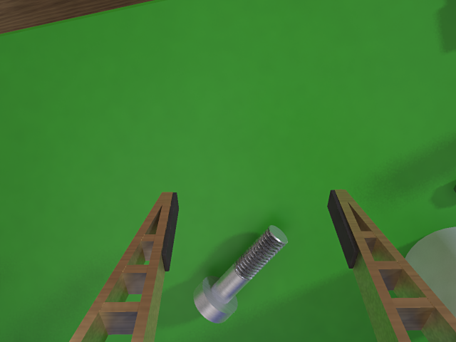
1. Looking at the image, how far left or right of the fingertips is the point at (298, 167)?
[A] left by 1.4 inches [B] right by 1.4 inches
[B] right by 1.4 inches
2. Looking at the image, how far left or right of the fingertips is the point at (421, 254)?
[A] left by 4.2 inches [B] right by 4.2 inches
[B] right by 4.2 inches
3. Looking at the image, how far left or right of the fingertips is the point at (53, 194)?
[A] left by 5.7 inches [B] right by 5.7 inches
[A] left by 5.7 inches
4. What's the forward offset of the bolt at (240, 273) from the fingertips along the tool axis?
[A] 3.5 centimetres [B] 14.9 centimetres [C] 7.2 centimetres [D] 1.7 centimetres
[A] 3.5 centimetres
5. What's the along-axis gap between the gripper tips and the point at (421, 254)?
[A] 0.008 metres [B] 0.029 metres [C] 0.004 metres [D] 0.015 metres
[B] 0.029 metres
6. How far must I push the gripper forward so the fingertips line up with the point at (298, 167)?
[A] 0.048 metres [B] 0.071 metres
[B] 0.071 metres
